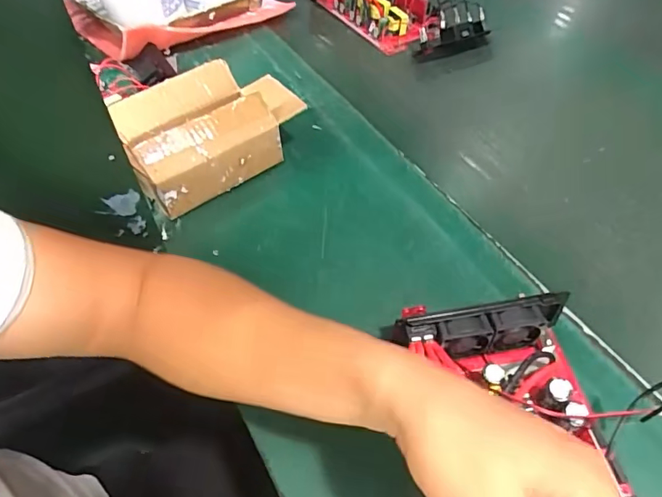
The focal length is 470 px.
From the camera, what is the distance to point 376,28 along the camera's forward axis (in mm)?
731

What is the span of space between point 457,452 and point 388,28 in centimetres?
67.0

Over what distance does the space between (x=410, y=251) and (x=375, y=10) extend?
467 millimetres

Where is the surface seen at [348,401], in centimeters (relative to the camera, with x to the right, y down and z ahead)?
(0.9, 8.2, 25.5)

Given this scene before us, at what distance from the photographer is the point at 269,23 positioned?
2.551 feet

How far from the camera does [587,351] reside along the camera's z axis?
1.297 feet

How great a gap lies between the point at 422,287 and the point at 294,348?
0.659 ft

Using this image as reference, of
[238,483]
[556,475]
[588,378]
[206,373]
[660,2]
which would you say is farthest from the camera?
[660,2]

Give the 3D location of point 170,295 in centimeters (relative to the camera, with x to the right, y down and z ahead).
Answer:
(-10.7, 3.1, 31.5)

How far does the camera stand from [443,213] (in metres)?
0.489

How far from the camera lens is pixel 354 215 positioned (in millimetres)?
497

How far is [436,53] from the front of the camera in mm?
699

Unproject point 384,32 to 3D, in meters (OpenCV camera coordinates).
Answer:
(0.082, -0.333, 0.733)

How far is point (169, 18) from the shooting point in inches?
26.91

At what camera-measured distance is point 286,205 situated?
0.515m

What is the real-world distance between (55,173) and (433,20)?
0.605 m

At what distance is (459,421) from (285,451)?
186 mm

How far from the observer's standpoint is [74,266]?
1.000ft

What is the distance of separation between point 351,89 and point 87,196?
0.492 meters

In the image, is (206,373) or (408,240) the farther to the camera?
(408,240)

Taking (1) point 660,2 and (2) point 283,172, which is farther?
(1) point 660,2

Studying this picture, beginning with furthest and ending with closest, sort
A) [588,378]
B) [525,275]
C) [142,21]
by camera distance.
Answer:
1. [142,21]
2. [525,275]
3. [588,378]

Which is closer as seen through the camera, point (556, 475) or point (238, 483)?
point (556, 475)
